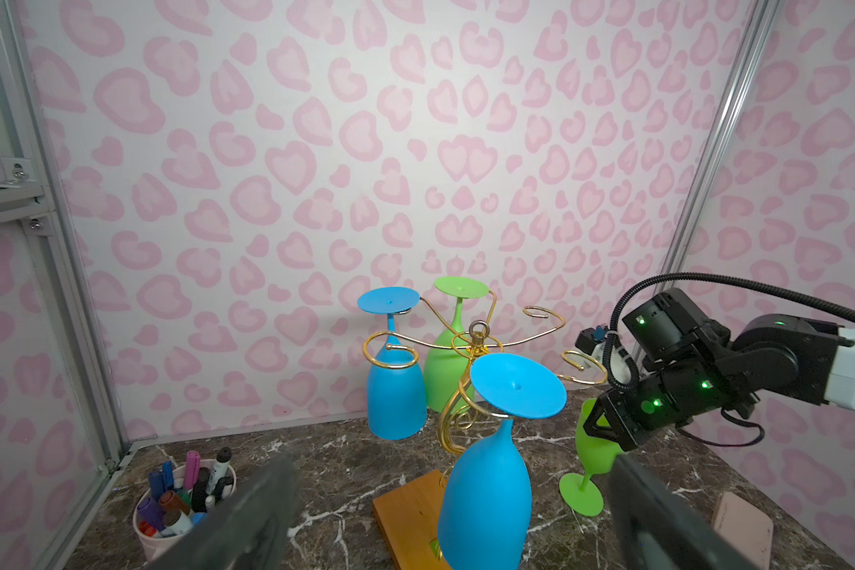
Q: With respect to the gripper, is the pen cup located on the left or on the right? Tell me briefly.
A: Left, judging by the image.
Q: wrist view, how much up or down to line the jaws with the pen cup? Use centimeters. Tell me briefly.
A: Around 28.7 centimeters down, I think.
